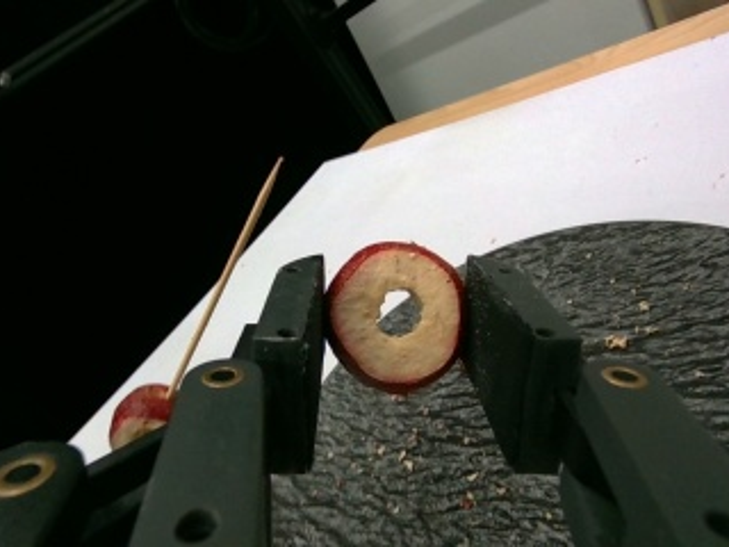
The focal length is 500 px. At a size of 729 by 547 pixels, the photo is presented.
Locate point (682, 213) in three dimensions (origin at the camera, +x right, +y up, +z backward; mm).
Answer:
(137, 26, -214)

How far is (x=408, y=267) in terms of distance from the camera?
0.10 m

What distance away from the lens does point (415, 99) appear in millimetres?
1813

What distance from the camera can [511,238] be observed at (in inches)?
10.80

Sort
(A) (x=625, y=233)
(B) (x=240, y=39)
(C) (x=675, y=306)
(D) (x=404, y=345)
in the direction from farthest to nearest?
(B) (x=240, y=39) → (A) (x=625, y=233) → (C) (x=675, y=306) → (D) (x=404, y=345)

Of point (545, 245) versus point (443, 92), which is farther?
point (443, 92)

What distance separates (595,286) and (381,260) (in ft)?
0.40

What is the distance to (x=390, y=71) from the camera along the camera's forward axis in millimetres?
1786

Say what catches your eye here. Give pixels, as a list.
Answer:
- red-skinned ring slice [395,315]

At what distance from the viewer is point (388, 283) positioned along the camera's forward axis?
105 mm

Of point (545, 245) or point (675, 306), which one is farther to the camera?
point (545, 245)

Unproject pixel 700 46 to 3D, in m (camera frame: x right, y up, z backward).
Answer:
(0.205, 0.139, -0.303)

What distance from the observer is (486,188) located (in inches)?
13.09

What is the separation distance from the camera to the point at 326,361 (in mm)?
291

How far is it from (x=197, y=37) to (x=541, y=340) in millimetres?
1554

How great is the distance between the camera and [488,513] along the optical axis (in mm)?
158

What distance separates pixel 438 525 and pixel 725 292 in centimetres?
11.9

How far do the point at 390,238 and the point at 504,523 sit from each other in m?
0.24
